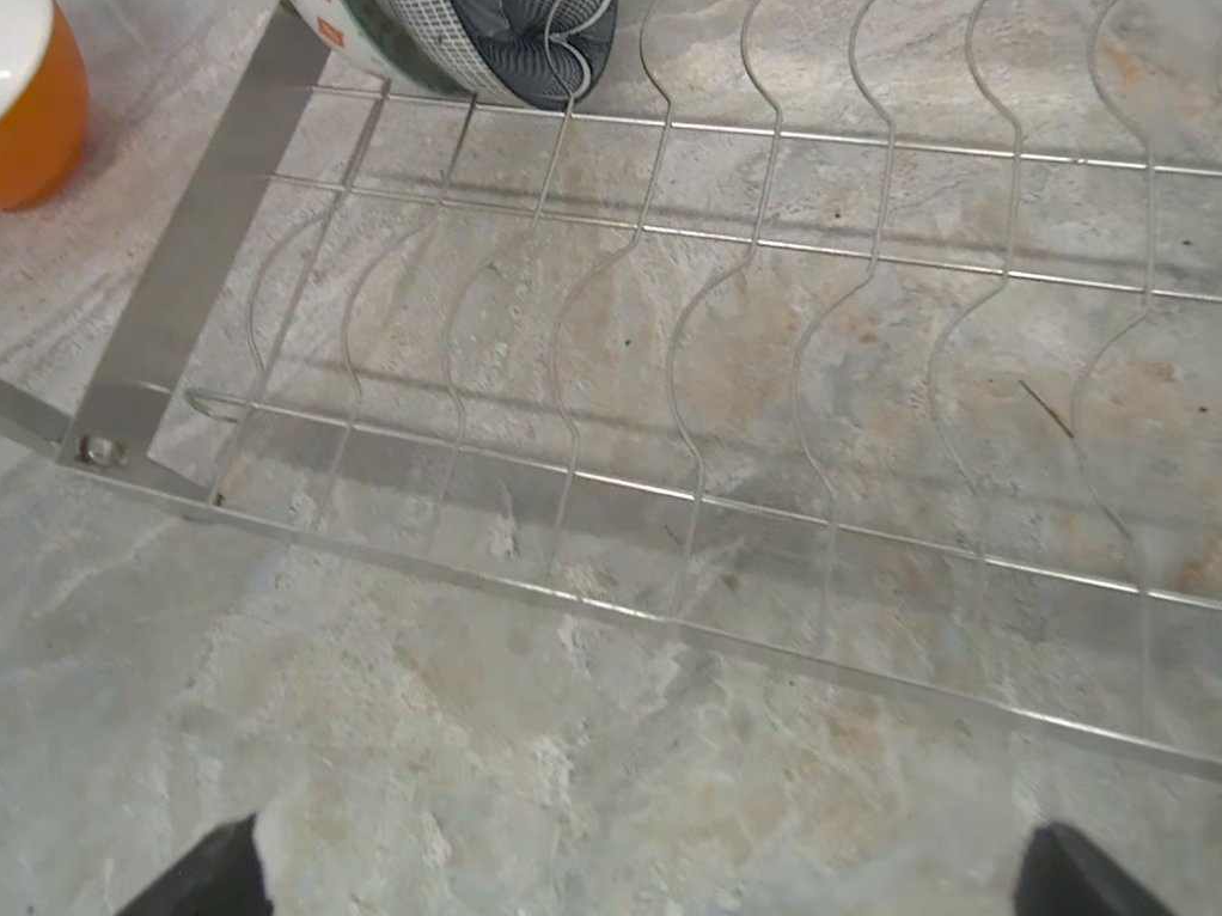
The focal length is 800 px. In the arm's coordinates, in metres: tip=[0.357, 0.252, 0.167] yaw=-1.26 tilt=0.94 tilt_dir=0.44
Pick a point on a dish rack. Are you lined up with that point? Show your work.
Dish rack: at (948, 356)
Spot straight below the gripper: (727, 846)
Gap right in the image: about 0.083 m
Gap up in the image: about 0.139 m
Image right, in the arm's axes = (cos(yaw), sin(yaw)) = (cos(-1.26), sin(-1.26)) = (0.306, -0.952)
Image up, in the arm's axes = (-sin(yaw), cos(yaw)) = (0.952, 0.306)
Move = gap right * image right + gap up * image up = 0.083 * (0.306, -0.952) + 0.139 * (0.952, 0.306) = (0.158, -0.036) m
Target = tip + move = (0.357, 0.252) + (0.158, -0.036) = (0.515, 0.216) m
Distance to move = sqrt(0.158^2 + (-0.036)^2) = 0.162 m
Lined up (within 0.02 m)? 0.162 >= 0.02, so no
